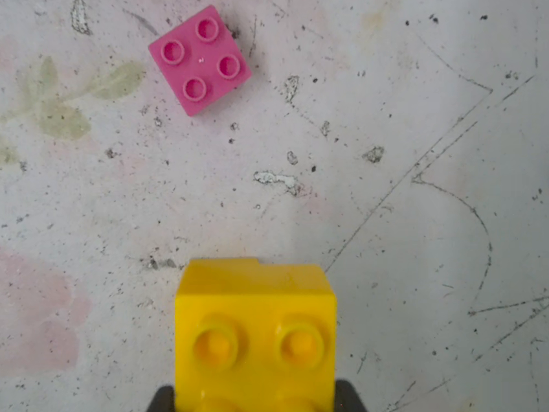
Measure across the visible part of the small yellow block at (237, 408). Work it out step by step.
Actual span ≈ 3.1 cm
Endpoints: (176, 408), (333, 408)
Apparent span = 333 - 176 = 157 px
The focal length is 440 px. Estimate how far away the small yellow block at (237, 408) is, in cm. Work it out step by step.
Distance = focal length · actual span / apparent span = 440 · 3.1 / 157 = 8.7 cm
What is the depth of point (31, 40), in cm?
18.9
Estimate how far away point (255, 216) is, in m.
0.20
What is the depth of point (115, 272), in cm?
20.0
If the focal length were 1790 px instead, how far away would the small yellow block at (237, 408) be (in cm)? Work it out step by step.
Distance = focal length · actual span / apparent span = 1790 · 3.1 / 157 = 35.3 cm
